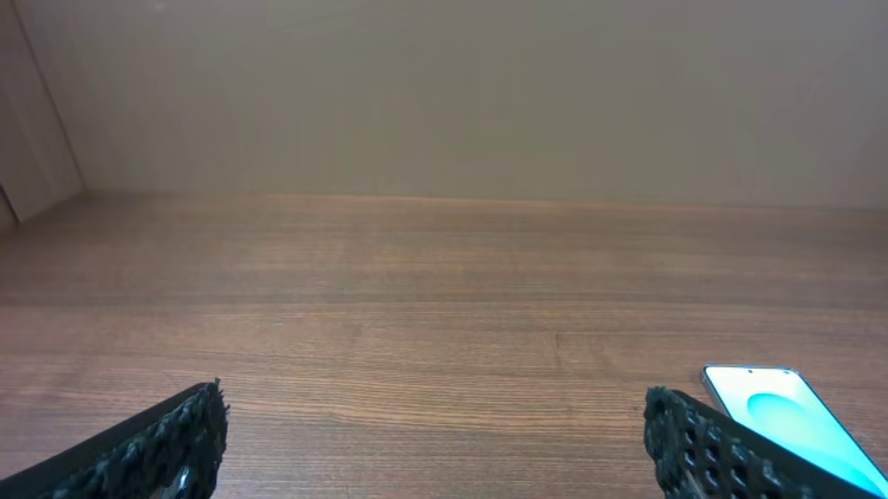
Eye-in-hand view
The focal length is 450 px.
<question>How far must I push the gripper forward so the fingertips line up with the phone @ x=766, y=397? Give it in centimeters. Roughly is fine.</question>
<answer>approximately 17 cm</answer>
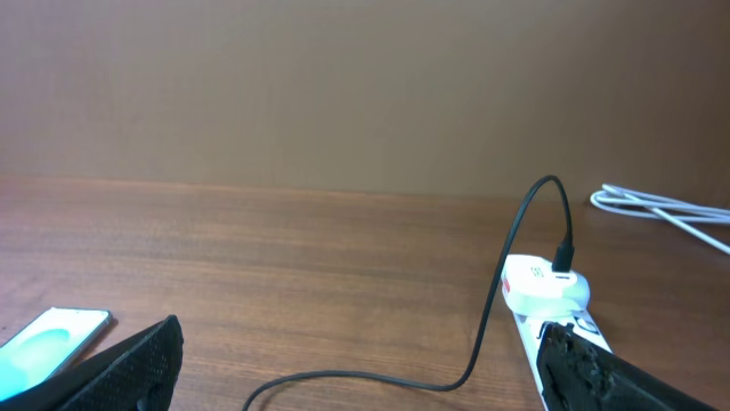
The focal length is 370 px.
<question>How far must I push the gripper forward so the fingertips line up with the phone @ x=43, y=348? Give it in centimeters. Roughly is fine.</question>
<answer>approximately 16 cm</answer>
